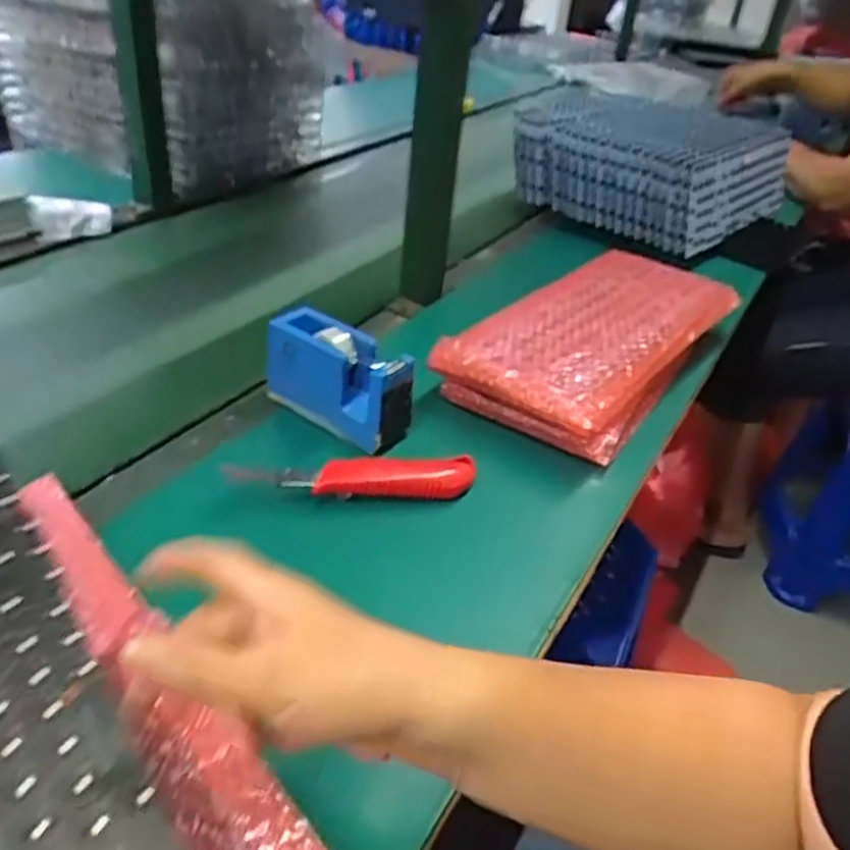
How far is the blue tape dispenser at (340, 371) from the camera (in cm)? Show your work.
Opposite edges: (267, 339), (411, 417)
Actual size ≈ 13.9 cm
Size in pixels = sqrt((411 - 267)^2 + (417 - 339)^2) = 164 px
Focal length ≈ 740 px
Depth = focal length * actual size / size in pixels = 740 * 13.9 / 164 = 62.7 cm
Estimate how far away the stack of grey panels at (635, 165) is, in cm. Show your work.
Opposite edges: (512, 154), (785, 195)
Actual size ≈ 42.9 cm
Size in pixels = sqrt((785 - 512)^2 + (195 - 154)^2) = 276 px
Depth = focal length * actual size / size in pixels = 740 * 42.9 / 276 = 115.0 cm
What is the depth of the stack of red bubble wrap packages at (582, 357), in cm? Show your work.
Opposite edges: (428, 365), (738, 297)
Actual size ≈ 32.8 cm
Size in pixels = sqrt((738 - 428)^2 + (365 - 297)^2) = 317 px
Depth = focal length * actual size / size in pixels = 740 * 32.8 / 317 = 76.6 cm
